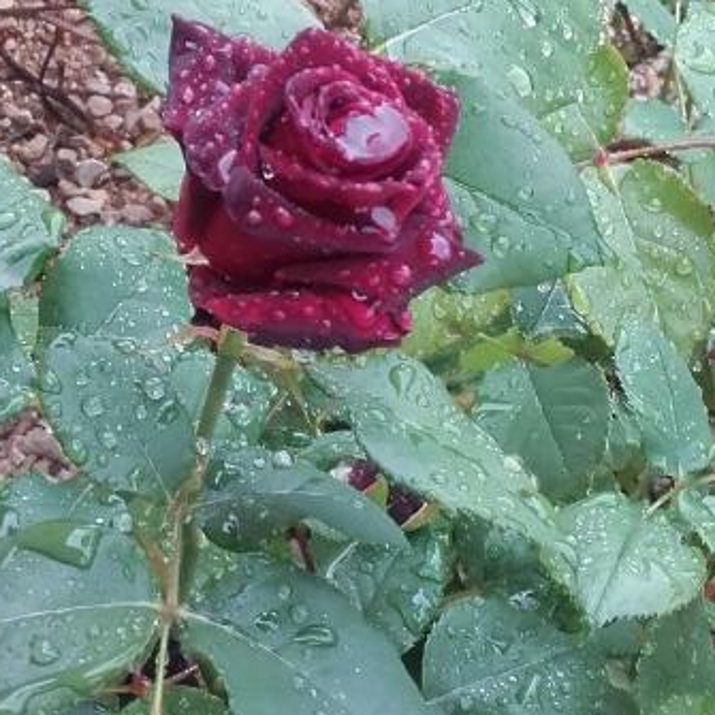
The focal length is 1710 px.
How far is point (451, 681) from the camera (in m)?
0.545
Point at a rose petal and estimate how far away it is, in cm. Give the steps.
Position in the image: (297, 316)
Endpoints: (191, 297), (404, 334)
Span in pixels = √((404 - 191)² + (334 - 297)²) = 216 px
Physical span ≈ 4.6 cm
Depth = focal length · physical span / span in pixels = 1710 · 4.6 / 216 = 36.4 cm
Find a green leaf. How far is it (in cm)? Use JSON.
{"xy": [11, 626], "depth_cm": 40.2}
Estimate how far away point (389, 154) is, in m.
0.362
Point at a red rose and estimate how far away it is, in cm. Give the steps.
Position in the image: (310, 186)
Endpoints: (199, 24), (391, 340)
Span in pixels = √((391 - 199)² + (340 - 24)²) = 370 px
Physical span ≈ 7.9 cm
Depth = focal length · physical span / span in pixels = 1710 · 7.9 / 370 = 36.5 cm
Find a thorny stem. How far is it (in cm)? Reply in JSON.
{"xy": [184, 509], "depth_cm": 43.9}
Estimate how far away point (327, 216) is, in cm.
35.9
